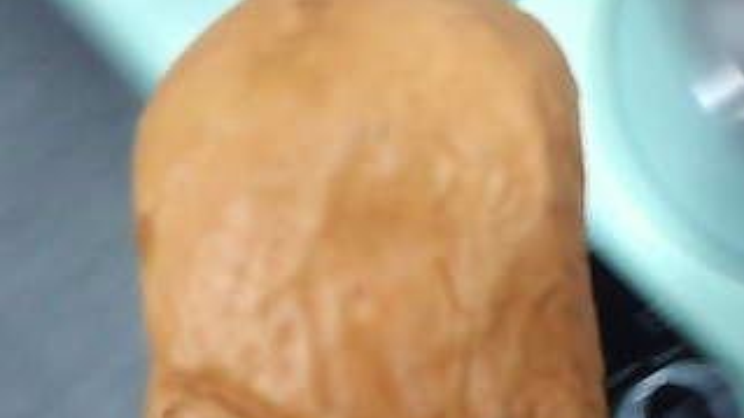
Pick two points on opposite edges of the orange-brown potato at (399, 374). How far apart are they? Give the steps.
Physical size: about 4.5 cm
Edge pixels: (148, 385), (602, 366)
Apparent size = sqrt((602 - 148)^2 + (385 - 366)^2) = 454 px
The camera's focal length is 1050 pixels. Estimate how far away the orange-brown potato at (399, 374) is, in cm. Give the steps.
Depth = focal length * physical size / apparent size = 1050 * 4.5 / 454 = 10.4 cm
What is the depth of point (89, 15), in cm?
33.8
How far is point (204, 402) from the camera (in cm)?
9.8
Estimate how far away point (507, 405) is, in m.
0.10
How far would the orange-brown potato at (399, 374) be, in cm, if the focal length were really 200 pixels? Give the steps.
Depth = focal length * physical size / apparent size = 200 * 4.5 / 454 = 2.0 cm
